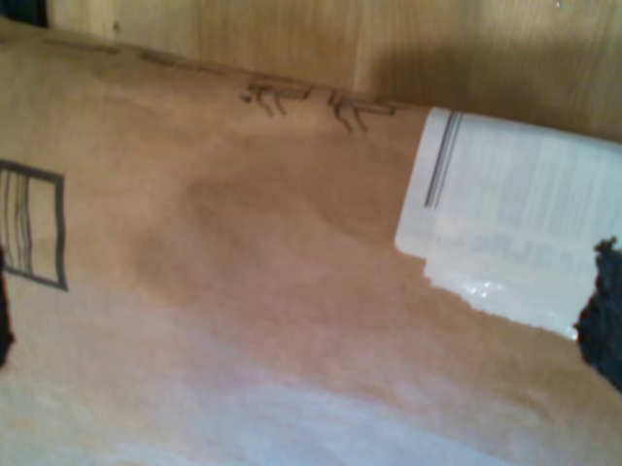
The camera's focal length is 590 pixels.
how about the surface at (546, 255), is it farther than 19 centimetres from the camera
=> no
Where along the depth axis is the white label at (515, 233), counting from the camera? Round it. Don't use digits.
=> fourteen centimetres
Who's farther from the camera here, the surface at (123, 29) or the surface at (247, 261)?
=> the surface at (123, 29)
